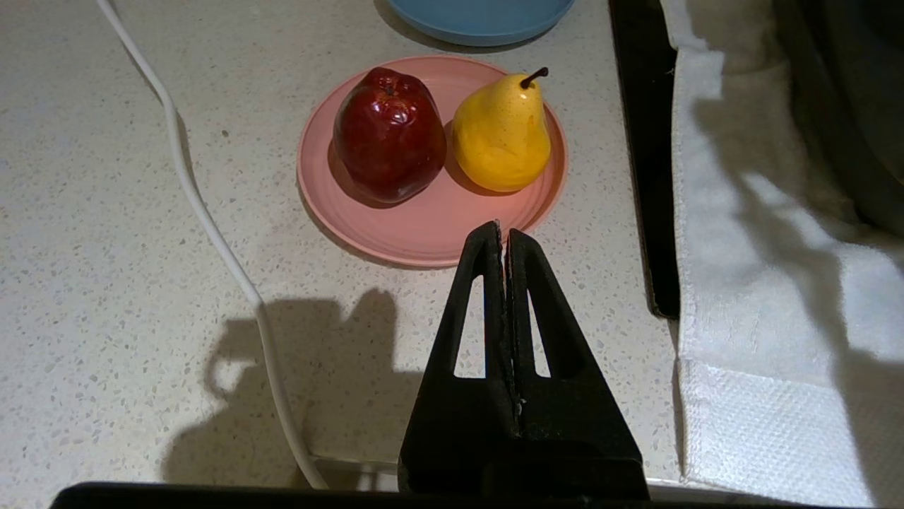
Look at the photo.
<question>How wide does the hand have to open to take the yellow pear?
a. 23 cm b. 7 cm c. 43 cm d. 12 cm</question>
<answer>b</answer>
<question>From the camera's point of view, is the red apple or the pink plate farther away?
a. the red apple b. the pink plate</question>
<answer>b</answer>
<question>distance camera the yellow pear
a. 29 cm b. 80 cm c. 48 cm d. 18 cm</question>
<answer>a</answer>
